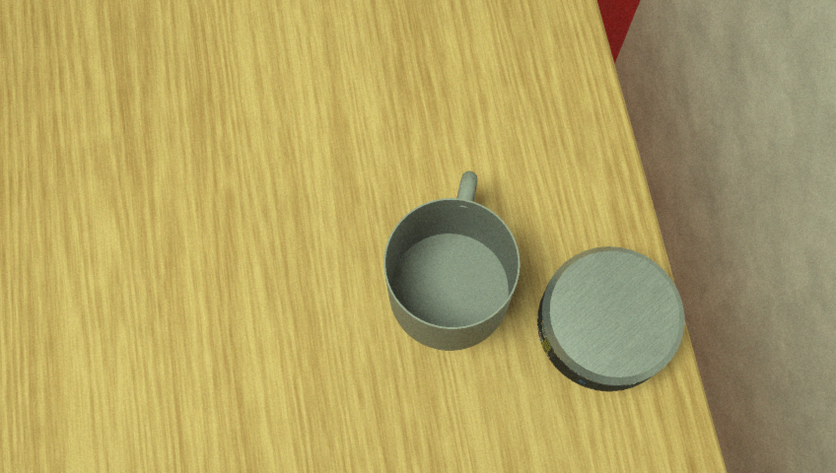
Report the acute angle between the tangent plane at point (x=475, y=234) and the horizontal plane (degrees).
89
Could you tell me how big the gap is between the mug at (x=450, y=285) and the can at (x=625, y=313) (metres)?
0.02
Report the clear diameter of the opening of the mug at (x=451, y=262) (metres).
0.08
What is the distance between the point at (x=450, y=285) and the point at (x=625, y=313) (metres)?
0.11
